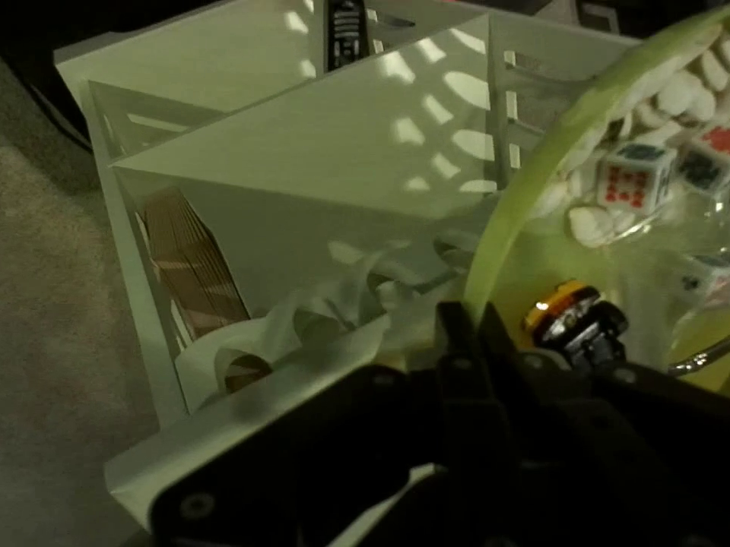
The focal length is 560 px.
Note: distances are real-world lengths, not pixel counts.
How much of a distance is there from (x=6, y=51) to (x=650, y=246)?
2.677 ft

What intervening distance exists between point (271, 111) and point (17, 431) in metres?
1.355

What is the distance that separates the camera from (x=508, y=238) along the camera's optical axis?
15.4 cm

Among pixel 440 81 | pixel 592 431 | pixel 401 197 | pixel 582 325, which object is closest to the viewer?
pixel 592 431

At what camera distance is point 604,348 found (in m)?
0.175

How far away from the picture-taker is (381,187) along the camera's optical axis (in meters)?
0.574

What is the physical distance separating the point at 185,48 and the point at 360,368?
0.717 m

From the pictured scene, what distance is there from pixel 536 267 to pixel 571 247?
13mm

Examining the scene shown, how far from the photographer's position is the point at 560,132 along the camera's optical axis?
0.495ft

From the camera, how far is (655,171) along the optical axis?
16.0 cm

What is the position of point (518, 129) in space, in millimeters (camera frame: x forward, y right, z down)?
(566, 155, -146)

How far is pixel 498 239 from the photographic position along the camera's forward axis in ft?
0.512

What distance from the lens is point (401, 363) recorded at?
0.667ft

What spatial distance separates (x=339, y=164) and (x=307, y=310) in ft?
1.006

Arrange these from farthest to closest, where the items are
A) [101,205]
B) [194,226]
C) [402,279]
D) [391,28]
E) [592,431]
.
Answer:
[101,205] > [391,28] > [194,226] > [402,279] > [592,431]

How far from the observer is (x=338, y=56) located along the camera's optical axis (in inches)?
30.42

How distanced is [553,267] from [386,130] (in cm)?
39.6

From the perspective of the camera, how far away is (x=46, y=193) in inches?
47.26

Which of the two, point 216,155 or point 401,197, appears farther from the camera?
point 401,197

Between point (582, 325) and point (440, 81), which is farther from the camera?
point (440, 81)

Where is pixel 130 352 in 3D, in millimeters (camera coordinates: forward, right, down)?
(1440, -605, 203)

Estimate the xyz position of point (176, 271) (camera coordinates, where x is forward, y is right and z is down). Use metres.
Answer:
(0.406, -0.137, -0.001)

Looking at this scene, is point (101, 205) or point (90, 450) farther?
point (90, 450)
